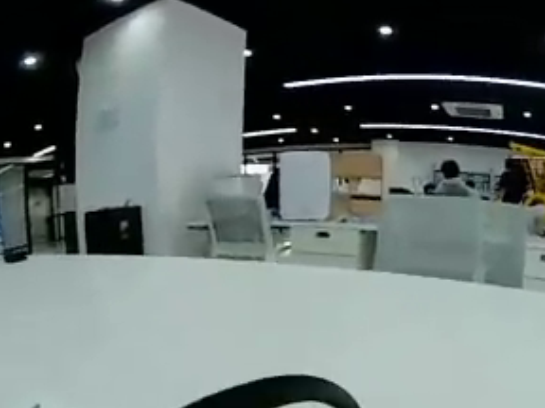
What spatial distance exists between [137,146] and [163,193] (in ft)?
1.395

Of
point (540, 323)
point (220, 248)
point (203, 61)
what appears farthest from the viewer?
point (203, 61)

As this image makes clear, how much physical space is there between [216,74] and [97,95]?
0.983m

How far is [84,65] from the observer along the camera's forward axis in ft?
10.273

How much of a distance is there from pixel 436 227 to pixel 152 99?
2.281 metres

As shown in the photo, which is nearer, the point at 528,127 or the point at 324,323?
the point at 324,323

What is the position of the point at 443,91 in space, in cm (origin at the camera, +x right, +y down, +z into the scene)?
(219.5, -165.9, 495.6)

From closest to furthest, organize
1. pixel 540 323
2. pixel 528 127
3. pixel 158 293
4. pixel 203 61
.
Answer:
pixel 540 323, pixel 158 293, pixel 203 61, pixel 528 127

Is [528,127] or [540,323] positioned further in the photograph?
[528,127]

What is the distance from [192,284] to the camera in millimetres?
636

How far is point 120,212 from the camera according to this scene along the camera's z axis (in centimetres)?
252.6

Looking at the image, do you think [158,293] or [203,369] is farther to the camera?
[158,293]

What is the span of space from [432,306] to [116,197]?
2.796 meters

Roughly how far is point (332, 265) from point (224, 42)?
227.1 cm

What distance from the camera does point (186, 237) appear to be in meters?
2.918

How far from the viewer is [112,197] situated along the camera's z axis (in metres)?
2.914

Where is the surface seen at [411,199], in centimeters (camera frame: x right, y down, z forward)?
(40.6, -2.7, 114.3)

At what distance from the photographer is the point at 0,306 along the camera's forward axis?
0.540 metres

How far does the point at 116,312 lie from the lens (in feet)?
1.556

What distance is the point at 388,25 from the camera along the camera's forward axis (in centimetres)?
354.7

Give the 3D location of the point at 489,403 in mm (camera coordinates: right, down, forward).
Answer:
(148, 127, 216)

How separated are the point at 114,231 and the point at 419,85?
418.0 cm

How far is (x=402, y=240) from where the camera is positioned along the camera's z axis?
113.7 cm
